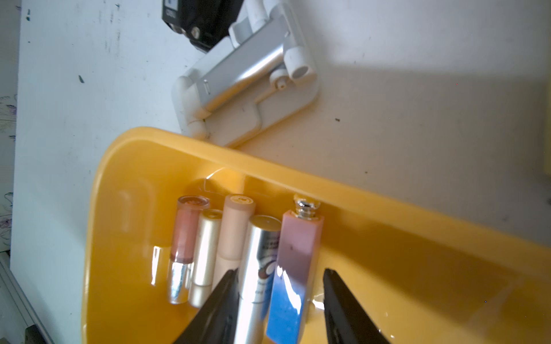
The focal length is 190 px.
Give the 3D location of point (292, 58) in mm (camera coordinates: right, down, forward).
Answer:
(8, -52, 96)

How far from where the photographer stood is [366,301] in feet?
0.353

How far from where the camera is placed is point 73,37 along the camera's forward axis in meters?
0.242

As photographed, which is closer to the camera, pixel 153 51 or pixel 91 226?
pixel 91 226

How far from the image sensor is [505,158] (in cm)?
8.1

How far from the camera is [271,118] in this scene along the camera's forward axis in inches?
4.66

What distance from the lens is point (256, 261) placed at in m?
0.109

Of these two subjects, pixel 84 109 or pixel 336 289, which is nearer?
pixel 336 289

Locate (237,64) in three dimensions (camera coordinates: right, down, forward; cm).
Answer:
(-2.3, -5.7, 11.0)

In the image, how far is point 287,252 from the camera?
0.103m

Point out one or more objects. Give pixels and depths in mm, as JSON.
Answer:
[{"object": "pink-blue lipstick", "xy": [298, 247], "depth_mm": 101}]

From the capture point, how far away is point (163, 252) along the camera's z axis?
15.1 centimetres

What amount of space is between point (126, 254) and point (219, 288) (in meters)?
0.095

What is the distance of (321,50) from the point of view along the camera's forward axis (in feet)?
0.370

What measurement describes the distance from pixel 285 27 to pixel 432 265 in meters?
0.131

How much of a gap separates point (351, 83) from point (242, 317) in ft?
0.452

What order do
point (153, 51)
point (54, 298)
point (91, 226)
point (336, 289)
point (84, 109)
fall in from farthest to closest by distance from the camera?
point (54, 298) → point (84, 109) → point (153, 51) → point (91, 226) → point (336, 289)

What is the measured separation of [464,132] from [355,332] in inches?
3.59
